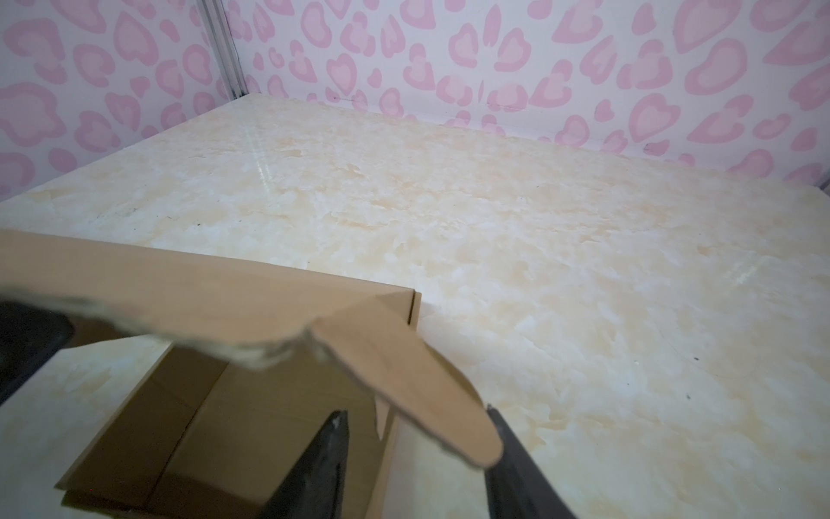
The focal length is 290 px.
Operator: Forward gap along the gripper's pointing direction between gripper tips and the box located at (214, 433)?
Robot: Roughly 2.6 inches ahead of the tips.
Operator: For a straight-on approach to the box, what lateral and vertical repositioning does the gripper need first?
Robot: Shift it 5.4 inches left and 4.0 inches down.
